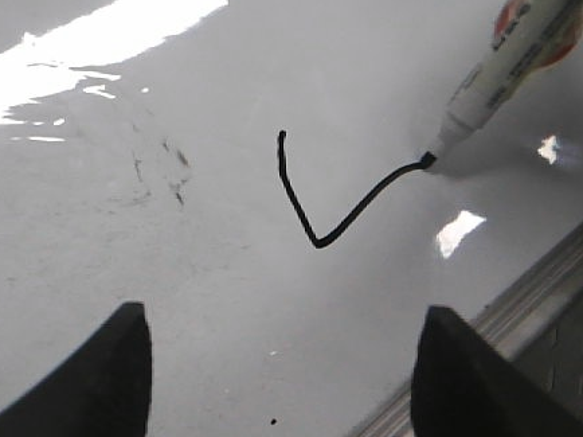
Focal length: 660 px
(1) What's the distance from my viewpoint to the white marker near (x=542, y=28)?
Solution: About 22 cm.
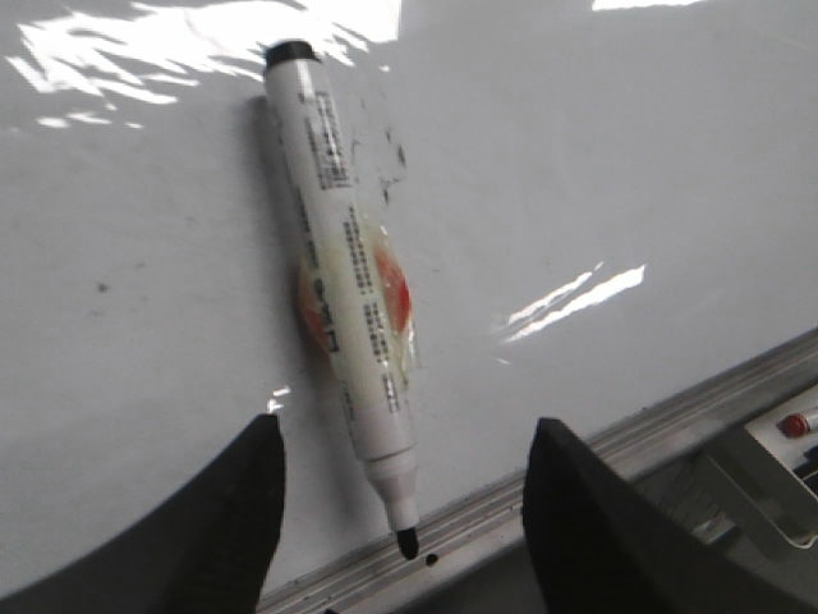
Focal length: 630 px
(2) What's the distance from my viewpoint to the white marker near (x=348, y=282)?
Solution: About 15 cm.
